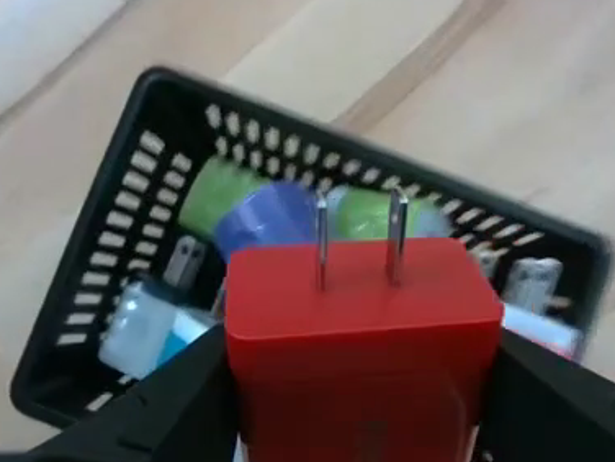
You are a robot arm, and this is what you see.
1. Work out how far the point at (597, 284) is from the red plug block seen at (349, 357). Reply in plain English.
It comes to 10.9 cm.
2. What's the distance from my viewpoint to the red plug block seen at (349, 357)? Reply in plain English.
8.1 cm or so.
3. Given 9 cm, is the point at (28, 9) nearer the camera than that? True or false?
False.
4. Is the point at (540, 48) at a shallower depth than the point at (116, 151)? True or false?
False.
